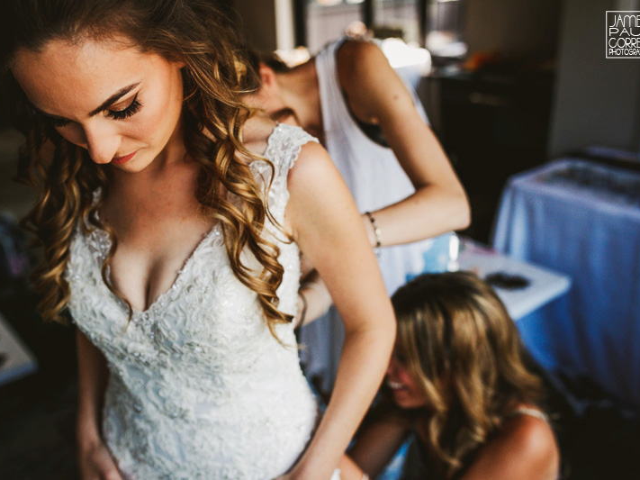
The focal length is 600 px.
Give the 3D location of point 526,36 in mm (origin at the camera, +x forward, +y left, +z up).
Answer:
(6324, -2137, 2111)

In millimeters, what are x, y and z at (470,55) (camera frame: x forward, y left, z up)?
(6919, -1709, 2100)

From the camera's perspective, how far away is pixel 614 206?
3.22m

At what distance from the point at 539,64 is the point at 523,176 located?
2.72 metres

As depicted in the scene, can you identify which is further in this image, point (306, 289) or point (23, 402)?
point (23, 402)

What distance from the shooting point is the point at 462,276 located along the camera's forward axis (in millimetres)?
1563

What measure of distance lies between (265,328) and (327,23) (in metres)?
8.26

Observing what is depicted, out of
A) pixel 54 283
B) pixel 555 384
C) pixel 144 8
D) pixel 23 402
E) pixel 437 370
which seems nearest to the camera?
pixel 144 8

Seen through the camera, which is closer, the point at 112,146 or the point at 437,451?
the point at 112,146

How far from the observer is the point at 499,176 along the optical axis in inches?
249

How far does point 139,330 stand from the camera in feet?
3.36

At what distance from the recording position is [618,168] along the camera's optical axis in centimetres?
378

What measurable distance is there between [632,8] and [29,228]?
412 centimetres

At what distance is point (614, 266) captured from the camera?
3.16 meters

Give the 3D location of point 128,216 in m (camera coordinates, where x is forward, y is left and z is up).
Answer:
(1.09, 0.35, 0.04)

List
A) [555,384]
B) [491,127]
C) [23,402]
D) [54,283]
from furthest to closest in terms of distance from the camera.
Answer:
1. [491,127]
2. [23,402]
3. [555,384]
4. [54,283]

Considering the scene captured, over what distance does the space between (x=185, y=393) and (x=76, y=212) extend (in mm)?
401

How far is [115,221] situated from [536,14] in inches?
241

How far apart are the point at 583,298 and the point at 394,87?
2.47 m

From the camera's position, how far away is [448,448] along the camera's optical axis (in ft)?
5.24

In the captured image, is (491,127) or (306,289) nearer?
(306,289)

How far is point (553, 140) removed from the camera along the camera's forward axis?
4.88m

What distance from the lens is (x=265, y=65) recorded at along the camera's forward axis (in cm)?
141
